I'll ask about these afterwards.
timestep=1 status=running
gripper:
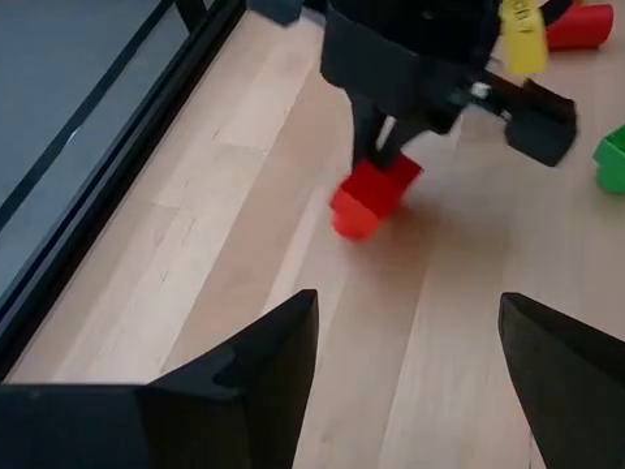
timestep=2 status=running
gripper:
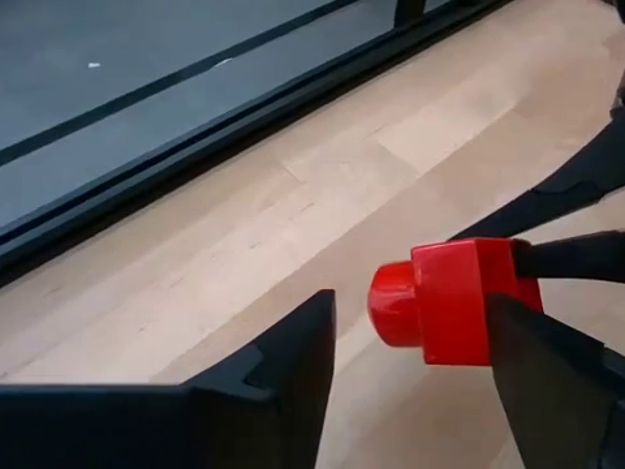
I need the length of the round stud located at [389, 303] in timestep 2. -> about 2.5 cm
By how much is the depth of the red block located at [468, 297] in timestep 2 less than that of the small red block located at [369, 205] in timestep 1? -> 13.2 cm
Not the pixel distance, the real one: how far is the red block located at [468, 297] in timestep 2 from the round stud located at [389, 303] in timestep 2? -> about 2.3 cm
